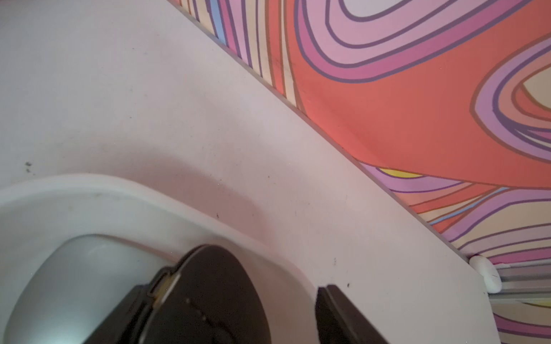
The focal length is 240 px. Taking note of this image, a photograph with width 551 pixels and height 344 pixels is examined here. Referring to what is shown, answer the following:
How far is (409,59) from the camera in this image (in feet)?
0.891

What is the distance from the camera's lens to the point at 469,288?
369 millimetres

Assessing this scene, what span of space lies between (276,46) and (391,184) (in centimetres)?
25.0

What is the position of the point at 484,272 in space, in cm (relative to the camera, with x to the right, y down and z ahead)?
(30.7, 13.9, 41.9)

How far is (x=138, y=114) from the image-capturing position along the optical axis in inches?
6.69

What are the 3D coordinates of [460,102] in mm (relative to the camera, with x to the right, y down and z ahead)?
(195, -71, 290)

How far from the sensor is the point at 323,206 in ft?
0.844

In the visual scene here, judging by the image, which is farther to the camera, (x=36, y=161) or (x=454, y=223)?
(x=454, y=223)

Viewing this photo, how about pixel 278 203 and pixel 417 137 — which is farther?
pixel 417 137

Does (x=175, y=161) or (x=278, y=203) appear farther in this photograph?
(x=278, y=203)

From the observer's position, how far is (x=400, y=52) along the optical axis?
0.879 ft

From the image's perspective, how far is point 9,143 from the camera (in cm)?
11.5

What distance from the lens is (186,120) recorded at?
195mm

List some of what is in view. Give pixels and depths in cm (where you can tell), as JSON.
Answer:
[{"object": "storage box", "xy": [19, 194], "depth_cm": 6.8}, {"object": "silver mouse", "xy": [75, 282]}, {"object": "dark mouse", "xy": [212, 320]}]

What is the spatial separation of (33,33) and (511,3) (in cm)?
37.7

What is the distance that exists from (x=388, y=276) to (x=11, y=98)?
0.346m

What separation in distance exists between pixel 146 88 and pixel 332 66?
210 mm

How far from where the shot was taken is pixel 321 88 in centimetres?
31.3
